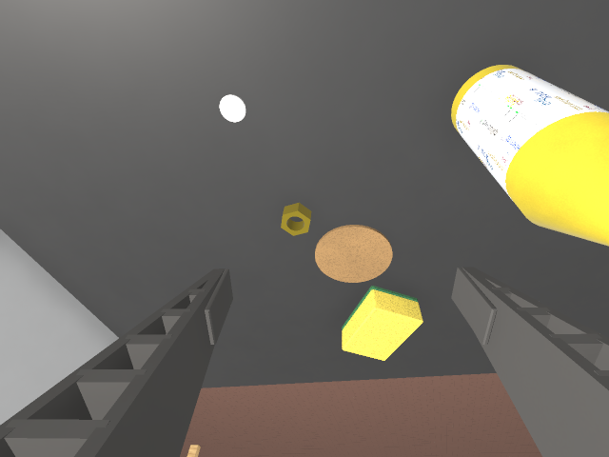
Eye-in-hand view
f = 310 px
Q: Estimate the distance that separates the bottle at (x=540, y=148) and the coaster at (x=353, y=253).
A. 146 mm B. 249 mm
A: B
Q: Guess how far the coin at (x=232, y=108) is from the lens.
A. 1595 mm B. 909 mm C. 296 mm D. 518 mm
A: C
Q: Quick one: depth of the spot at (x=22, y=102)?
A. 91 mm B. 49 mm C. 310 mm D. 168 mm
A: C
Q: Which is nearer to the camera, would you say: the bottle at (x=540, y=148) or the coaster at (x=353, y=253)?
A. the coaster B. the bottle
A: B
Q: Which sits closer to the camera, the sponge at (x=381, y=323) or the spot at (x=356, y=193), in this frame?
A. the spot at (x=356, y=193) B. the sponge at (x=381, y=323)
A: A
Q: Can you measure the coin at (x=232, y=108) to the nut at (x=293, y=225)?
A. 71 mm B. 291 mm C. 586 mm D. 144 mm
A: D
Q: What depth does the camera see the nut at (x=293, y=225) at?
A. 371 mm B. 172 mm C. 799 mm D. 1724 mm
A: A
